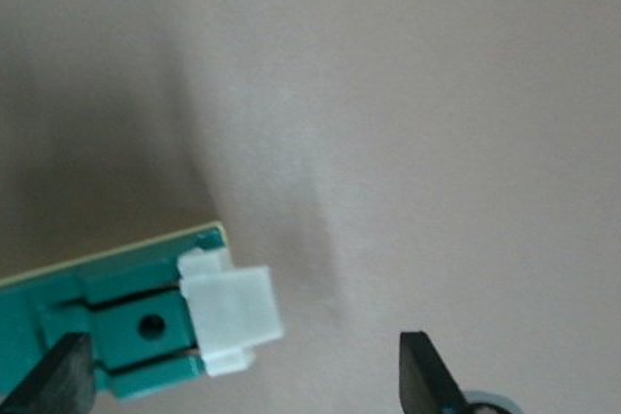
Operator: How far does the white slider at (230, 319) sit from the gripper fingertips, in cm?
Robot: approximately 1.2 cm
